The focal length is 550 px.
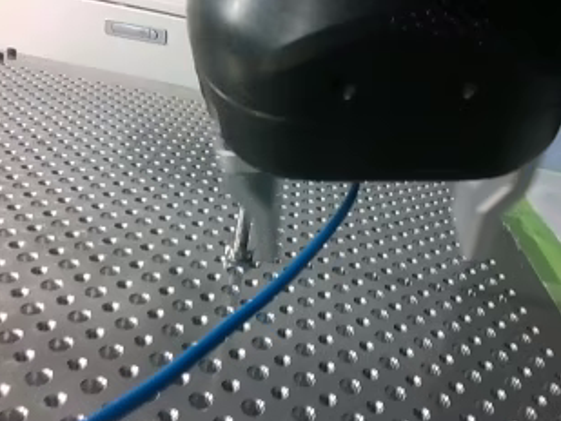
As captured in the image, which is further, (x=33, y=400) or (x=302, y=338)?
(x=302, y=338)

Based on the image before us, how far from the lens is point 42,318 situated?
0.244 m

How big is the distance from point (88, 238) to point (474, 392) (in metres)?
0.215

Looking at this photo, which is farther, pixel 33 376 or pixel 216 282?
pixel 216 282

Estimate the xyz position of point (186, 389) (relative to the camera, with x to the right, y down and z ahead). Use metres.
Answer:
(-0.037, 0.070, 0.217)

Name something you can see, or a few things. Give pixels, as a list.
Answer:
- blue cable (236, 316)

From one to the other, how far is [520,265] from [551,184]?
0.266 m

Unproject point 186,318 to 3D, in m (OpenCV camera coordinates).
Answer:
(-0.044, 0.050, 0.259)

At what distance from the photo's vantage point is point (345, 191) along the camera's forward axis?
45.1 cm

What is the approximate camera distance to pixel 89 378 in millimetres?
215

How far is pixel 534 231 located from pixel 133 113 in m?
0.380

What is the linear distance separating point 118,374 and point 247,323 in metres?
0.065

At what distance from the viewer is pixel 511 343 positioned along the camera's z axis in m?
0.284

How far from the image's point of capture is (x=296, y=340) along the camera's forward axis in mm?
257

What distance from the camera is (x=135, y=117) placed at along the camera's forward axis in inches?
21.02

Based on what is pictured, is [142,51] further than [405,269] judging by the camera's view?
Yes

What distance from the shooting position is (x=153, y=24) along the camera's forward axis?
43.63 inches

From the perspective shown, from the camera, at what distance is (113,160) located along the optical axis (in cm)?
42.4
